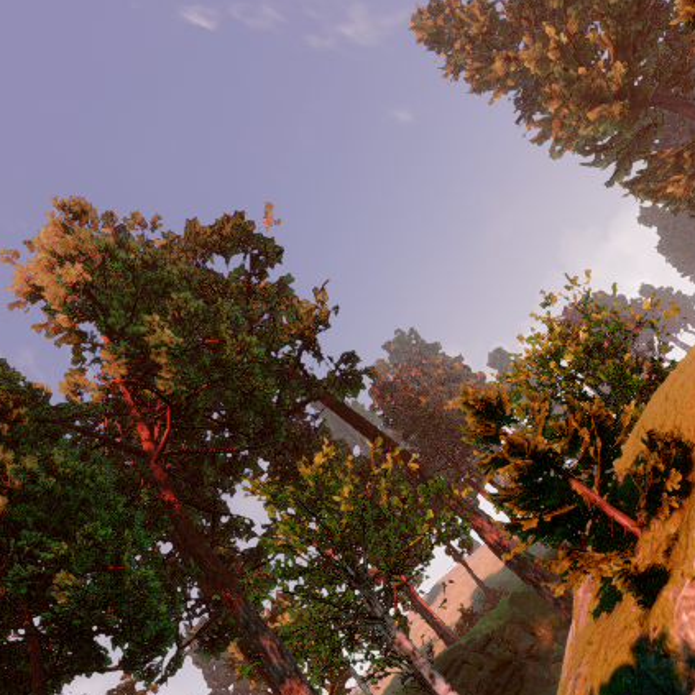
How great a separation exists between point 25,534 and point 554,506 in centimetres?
1726

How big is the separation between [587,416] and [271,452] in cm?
3711

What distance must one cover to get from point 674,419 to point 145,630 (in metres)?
16.3

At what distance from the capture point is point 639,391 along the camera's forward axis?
2771 cm

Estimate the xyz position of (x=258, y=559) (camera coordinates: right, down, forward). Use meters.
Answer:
(-5.60, 13.71, 32.65)

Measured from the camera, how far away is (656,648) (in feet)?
17.7

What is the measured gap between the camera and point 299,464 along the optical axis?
25.1 m

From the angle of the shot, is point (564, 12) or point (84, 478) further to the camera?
point (564, 12)

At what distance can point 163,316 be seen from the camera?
105 ft

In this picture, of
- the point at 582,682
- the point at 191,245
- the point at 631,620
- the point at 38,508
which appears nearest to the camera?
the point at 631,620

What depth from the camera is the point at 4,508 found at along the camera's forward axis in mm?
16793

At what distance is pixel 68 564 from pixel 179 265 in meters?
19.4

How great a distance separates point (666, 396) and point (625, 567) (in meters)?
4.55

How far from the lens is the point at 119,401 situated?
105 ft

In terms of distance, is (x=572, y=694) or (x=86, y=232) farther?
(x=86, y=232)

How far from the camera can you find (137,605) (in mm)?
17464

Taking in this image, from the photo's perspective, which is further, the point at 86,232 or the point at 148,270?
the point at 148,270

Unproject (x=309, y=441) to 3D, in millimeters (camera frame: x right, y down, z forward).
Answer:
(-2995, 8037, 43204)

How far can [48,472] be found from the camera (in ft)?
65.0

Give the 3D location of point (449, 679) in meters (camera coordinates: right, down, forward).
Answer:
(6.72, 22.05, 31.69)

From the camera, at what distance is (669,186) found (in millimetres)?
54381

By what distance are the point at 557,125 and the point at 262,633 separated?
64.7 meters

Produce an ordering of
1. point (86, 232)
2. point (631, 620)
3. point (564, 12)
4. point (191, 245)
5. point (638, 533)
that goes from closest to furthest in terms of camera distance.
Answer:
point (631, 620)
point (638, 533)
point (86, 232)
point (191, 245)
point (564, 12)
